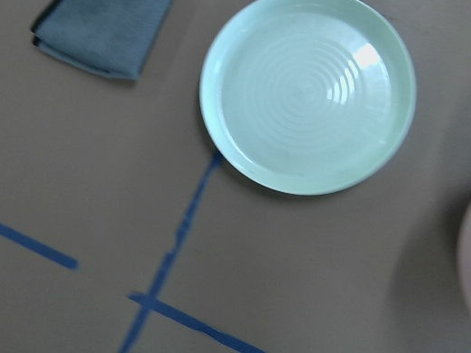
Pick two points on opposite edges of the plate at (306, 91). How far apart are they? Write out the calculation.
Physical span ≈ 19.2 cm
Opposite edges: (200, 91), (415, 91)
Apparent span = 415 − 200 = 215 px
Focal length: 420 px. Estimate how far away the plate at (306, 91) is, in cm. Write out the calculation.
Distance from the camera = focal length × physical span ÷ apparent span = 420 × 19.2 ÷ 215 = 37.5 cm
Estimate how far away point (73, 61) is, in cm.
40.2
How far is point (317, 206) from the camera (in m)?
0.374
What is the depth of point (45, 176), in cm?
38.8
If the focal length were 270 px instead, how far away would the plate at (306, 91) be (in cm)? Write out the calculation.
Distance from the camera = focal length × physical span ÷ apparent span = 270 × 19.2 ÷ 215 = 24.1 cm
